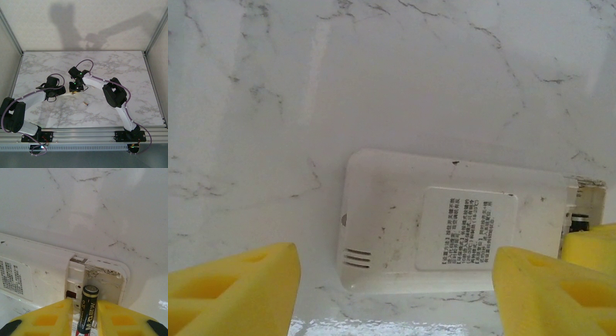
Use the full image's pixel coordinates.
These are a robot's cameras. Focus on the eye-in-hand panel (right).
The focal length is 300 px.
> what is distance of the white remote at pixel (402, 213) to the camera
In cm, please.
10.9 cm
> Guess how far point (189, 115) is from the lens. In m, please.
0.103 m
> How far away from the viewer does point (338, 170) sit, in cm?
11.9 cm
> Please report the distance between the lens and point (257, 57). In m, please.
0.108 m
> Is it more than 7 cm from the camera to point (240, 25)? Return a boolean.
true
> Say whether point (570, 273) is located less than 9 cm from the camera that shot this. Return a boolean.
true
